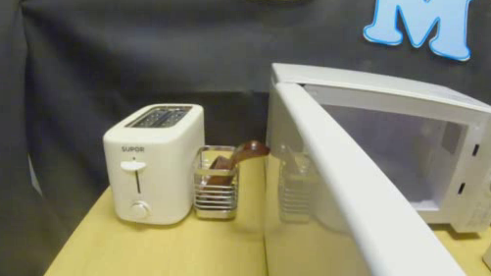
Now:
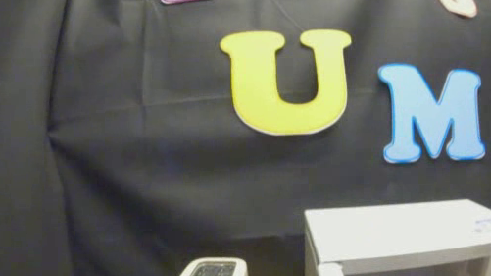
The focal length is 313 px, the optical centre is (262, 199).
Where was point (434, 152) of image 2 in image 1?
[416, 42]
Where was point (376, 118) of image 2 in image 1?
[360, 1]
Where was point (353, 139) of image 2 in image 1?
[333, 16]
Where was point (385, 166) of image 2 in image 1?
[363, 43]
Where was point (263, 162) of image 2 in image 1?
[235, 23]
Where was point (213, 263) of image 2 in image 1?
[168, 108]
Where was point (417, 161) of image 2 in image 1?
[397, 46]
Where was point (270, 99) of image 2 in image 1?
out of view
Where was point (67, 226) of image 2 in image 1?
[27, 90]
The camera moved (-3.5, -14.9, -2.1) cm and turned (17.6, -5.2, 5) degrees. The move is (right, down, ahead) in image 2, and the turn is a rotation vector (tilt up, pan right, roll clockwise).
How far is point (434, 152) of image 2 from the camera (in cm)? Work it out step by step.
In image 1: (416, 42)
Lens distortion: too large to triangulate
Estimated depth ≈ 81.5 cm
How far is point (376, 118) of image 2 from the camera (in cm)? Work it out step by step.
In image 1: (360, 1)
Lens distortion: too large to triangulate
Estimated depth ≈ 78.7 cm
